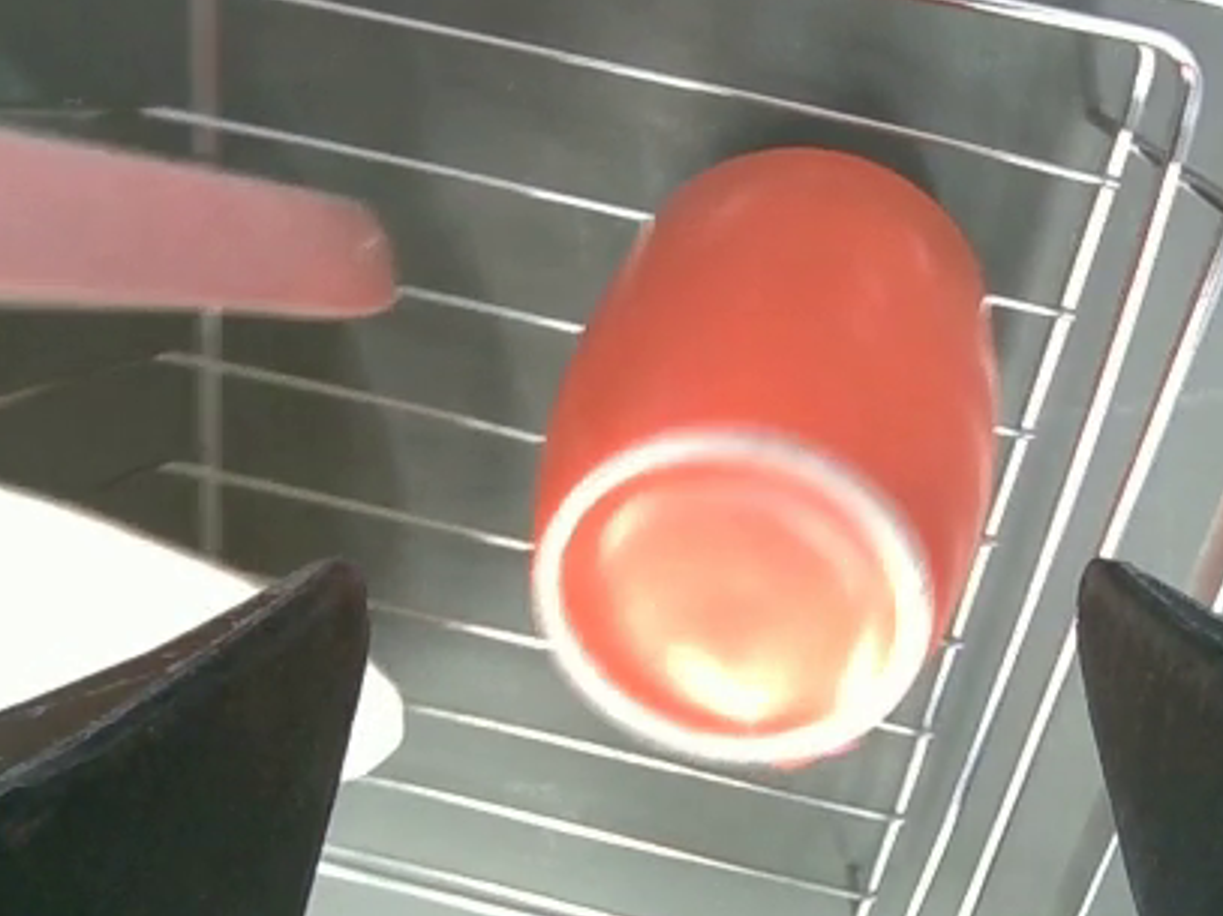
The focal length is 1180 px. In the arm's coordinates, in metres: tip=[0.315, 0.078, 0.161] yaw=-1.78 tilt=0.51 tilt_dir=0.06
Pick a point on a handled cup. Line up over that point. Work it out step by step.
Handled cup: pixel (767, 461)
Spot straight below the gripper: (739, 529)
Gap right in the image ≈ 0.004 m
Gap up in the image ≈ 0.011 m
Image right, in the arm's axes = (cos(yaw), sin(yaw)) = (cos(-1.78), sin(-1.78)) = (-0.208, -0.978)
Image up, in the arm's axes = (-sin(yaw), cos(yaw)) = (0.978, -0.208)
Move = gap right × image right + gap up × image up = 0.004 × (-0.208, -0.978) + 0.011 × (0.978, -0.208) = (0.010, -0.006) m
New position = tip + move = (0.315, 0.078) + (0.010, -0.006) = (0.325, 0.072) m
Length of the move = √(0.010² + (-0.006)²) = 0.012 m
Already lined up (within 0.02 m)? 0.012 < 0.02, so yes
